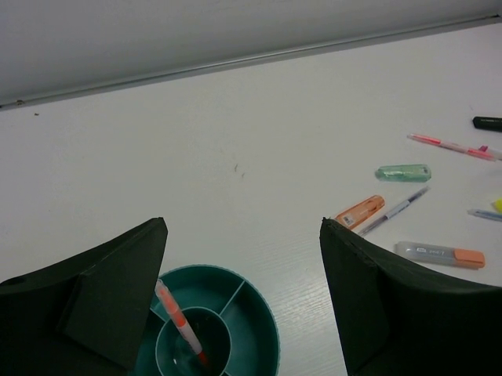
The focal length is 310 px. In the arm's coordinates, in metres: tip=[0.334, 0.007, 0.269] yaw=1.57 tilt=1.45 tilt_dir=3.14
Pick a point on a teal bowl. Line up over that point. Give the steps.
Teal bowl: at (234, 319)
Spot straight below the gripper: (241, 311)
Offset right in the picture ≈ -0.008 m
Offset up in the picture ≈ -0.006 m
Picture right, in the arm's axes = (cos(yaw), sin(yaw)) = (cos(1.57), sin(1.57)) = (0.001, 1.000)
Picture up, in the arm's axes = (-sin(yaw), cos(yaw)) = (-1.000, 0.001)
Move = offset right * picture right + offset up * picture up = -0.008 * (0.001, 1.000) + (-0.006) * (-1.000, 0.001) = (0.006, -0.008) m
Goal = tip + move = (0.334, 0.007) + (0.006, -0.008) = (0.340, -0.001) m
Length of the move = sqrt(0.006^2 + (-0.008)^2) = 0.010 m
Already lined up (within 0.02 m)? 0.010 < 0.02, so yes
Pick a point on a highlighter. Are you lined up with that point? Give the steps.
Highlighter: at (420, 252)
Spot straight below the gripper: (241, 311)
Offset right in the picture ≈ 0.243 m
Offset up in the picture ≈ 0.086 m
Picture right, in the arm's axes = (cos(yaw), sin(yaw)) = (cos(1.57), sin(1.57)) = (0.001, 1.000)
Picture up, in the arm's axes = (-sin(yaw), cos(yaw)) = (-1.000, 0.001)
Move = offset right * picture right + offset up * picture up = 0.243 * (0.001, 1.000) + 0.086 * (-1.000, 0.001) = (-0.086, 0.243) m
Goal = tip + move = (0.334, 0.007) + (-0.086, 0.243) = (0.248, 0.250) m
Length of the move = sqrt((-0.086)^2 + 0.243^2) = 0.258 m
Lined up (within 0.02 m)? 0.258 >= 0.02, so no
